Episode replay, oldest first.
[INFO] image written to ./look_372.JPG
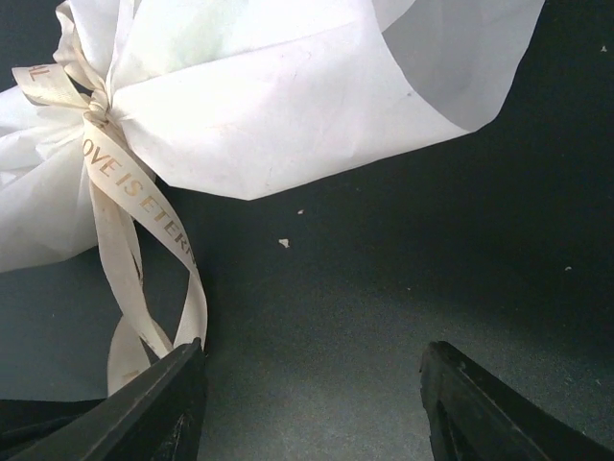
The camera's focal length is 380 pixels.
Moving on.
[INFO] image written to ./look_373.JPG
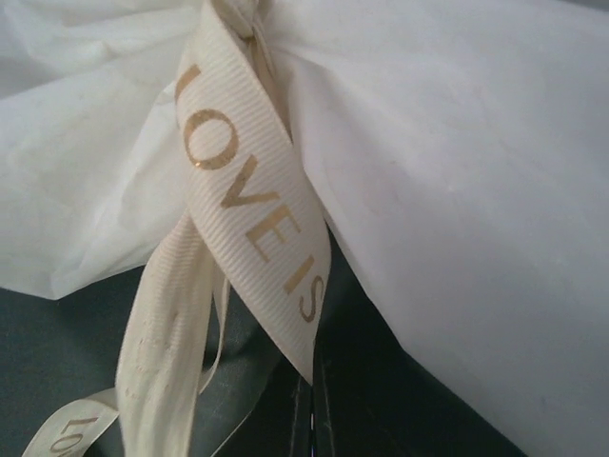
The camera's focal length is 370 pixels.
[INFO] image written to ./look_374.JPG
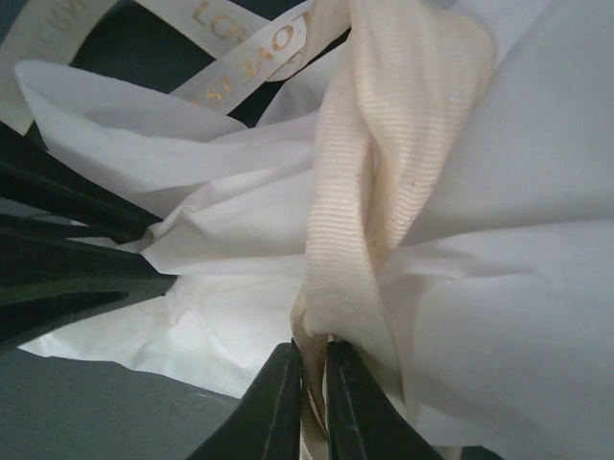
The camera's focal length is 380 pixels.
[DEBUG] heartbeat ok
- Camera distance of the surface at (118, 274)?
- about 10.5 centimetres
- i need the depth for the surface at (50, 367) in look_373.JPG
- about 14.4 centimetres
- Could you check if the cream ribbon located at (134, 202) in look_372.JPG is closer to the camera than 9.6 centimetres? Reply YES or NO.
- NO
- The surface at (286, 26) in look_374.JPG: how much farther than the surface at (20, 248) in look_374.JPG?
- about 5.2 centimetres
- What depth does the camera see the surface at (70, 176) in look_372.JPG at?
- about 21.1 centimetres
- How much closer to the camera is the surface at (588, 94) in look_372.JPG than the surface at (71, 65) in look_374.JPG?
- 3.3 centimetres
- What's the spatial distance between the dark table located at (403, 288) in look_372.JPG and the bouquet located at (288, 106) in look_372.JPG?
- about 9.0 centimetres
